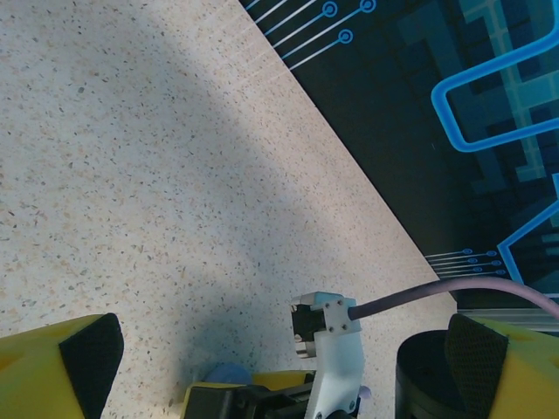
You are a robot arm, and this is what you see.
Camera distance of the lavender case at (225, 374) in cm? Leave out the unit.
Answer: 26.8
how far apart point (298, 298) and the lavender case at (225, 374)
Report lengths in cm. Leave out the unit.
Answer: 9.7
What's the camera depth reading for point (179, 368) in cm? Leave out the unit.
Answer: 25.6
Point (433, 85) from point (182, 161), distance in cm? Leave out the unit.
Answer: 33.6
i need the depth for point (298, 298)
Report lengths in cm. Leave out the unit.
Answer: 23.0
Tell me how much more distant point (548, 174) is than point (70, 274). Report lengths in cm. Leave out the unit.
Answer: 28.3
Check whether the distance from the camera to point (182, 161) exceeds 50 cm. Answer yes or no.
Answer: no
